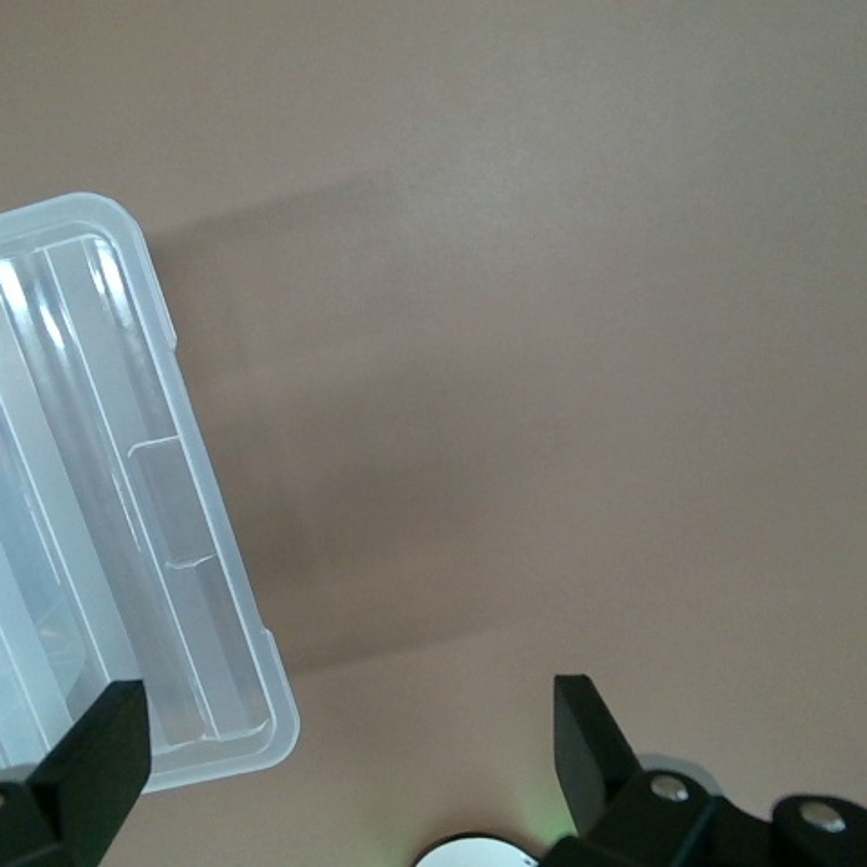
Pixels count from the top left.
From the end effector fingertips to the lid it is 42.3cm.
